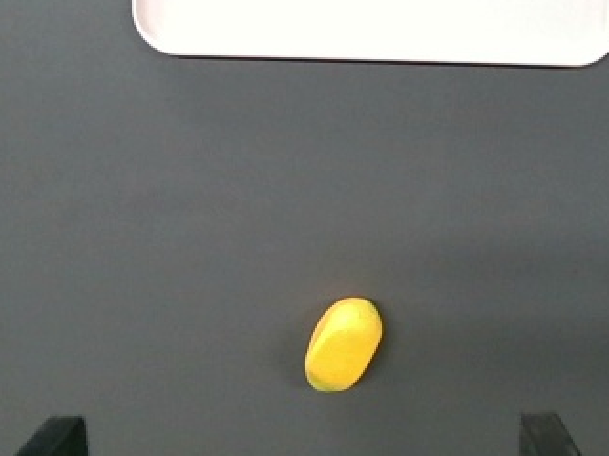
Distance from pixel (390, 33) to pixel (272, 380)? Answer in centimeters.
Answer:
Close to 30.4 cm.
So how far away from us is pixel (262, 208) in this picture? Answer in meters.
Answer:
0.606 m from the camera.
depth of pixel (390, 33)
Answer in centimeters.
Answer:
I'd estimate 56.5 cm.
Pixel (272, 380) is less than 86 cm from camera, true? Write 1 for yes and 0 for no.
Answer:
1
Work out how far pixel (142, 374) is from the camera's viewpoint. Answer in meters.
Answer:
0.647 m from the camera.
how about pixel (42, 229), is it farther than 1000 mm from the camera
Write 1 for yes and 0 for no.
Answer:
0
